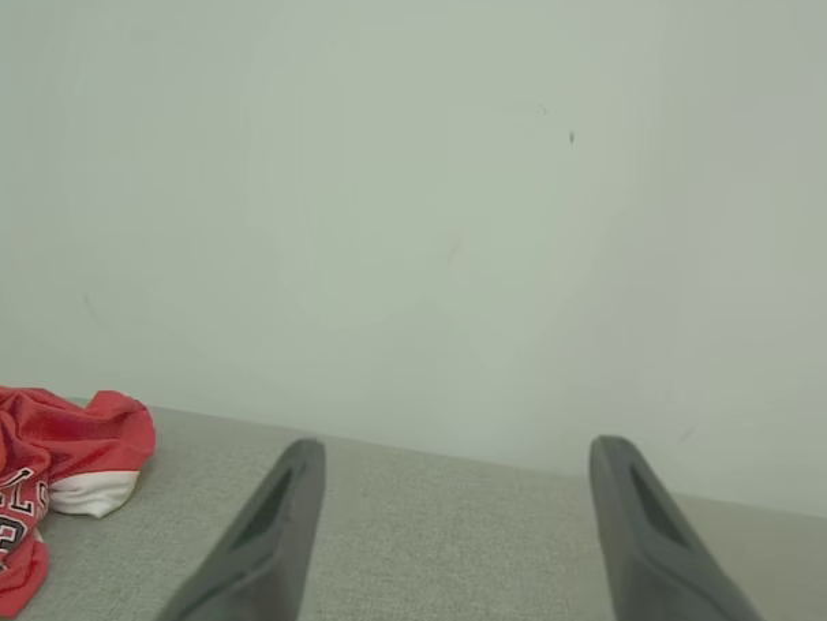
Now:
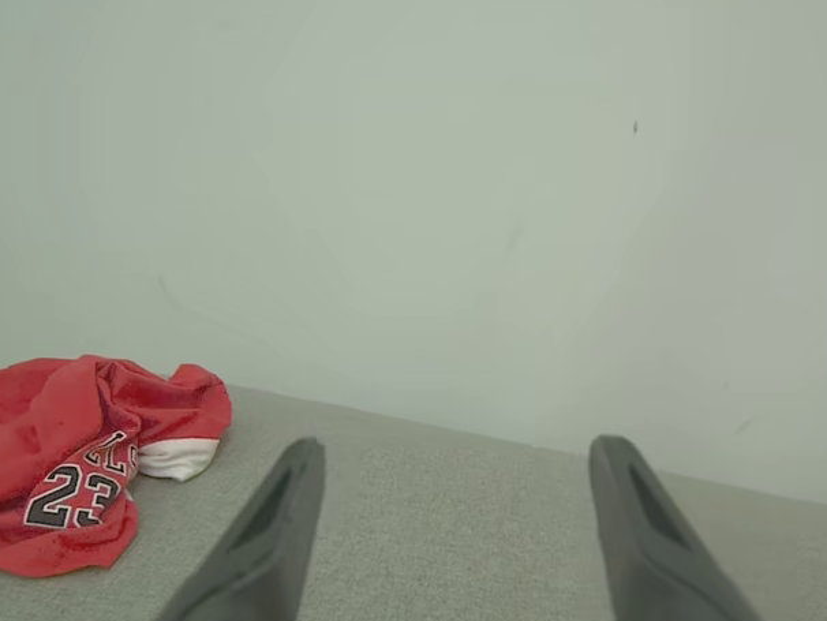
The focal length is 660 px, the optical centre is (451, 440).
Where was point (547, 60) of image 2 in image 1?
[479, 72]
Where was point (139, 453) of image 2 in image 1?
[50, 490]
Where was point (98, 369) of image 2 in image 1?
[2, 401]
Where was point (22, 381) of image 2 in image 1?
out of view
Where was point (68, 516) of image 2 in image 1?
out of view
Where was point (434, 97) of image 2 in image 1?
[366, 110]
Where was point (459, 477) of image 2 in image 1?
[398, 500]
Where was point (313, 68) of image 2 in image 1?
[239, 81]
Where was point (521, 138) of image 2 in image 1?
[456, 151]
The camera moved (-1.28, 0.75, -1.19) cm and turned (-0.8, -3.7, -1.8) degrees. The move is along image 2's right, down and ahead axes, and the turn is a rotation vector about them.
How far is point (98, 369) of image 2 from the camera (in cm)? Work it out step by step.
Same point in image 1: (2, 401)
Lens distortion: too large to triangulate
Estimated depth ≈ 34.8 cm
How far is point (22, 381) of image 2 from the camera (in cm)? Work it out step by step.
Same point in image 1: out of view, so can't triangulate
Estimated depth ≈ 39.6 cm
